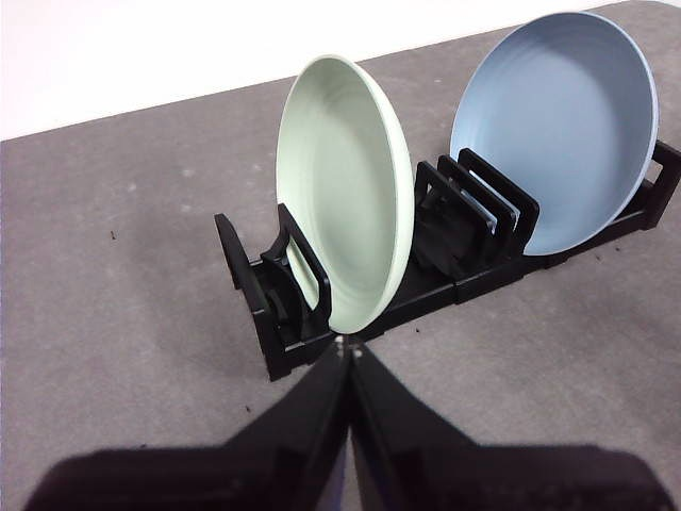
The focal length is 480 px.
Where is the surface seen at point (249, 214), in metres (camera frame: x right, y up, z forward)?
(-0.105, 0.044, 0.513)

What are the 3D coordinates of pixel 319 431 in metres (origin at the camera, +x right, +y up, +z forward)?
(-0.005, -0.030, 0.084)

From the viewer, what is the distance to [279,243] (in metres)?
0.425

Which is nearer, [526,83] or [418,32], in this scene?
[526,83]

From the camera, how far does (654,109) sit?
0.351m

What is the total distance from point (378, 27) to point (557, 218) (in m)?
0.515

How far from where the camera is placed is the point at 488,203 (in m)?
0.402

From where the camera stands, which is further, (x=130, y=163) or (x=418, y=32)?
(x=418, y=32)

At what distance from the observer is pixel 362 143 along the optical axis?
1.143ft

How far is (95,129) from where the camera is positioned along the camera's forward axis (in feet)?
2.158

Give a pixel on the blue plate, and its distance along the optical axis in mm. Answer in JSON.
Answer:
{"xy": [559, 128], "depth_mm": 425}

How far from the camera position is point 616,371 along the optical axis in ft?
1.177

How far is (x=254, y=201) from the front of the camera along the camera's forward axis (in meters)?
0.529

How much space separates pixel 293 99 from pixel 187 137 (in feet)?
0.984

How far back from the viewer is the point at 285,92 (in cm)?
71.8

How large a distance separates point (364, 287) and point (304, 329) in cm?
5.9

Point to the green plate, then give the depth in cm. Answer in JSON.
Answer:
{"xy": [347, 229], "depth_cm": 37.8}

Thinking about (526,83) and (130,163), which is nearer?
(526,83)

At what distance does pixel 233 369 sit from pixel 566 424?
0.795 ft

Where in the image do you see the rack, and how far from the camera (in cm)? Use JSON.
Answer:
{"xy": [448, 280], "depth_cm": 40.8}
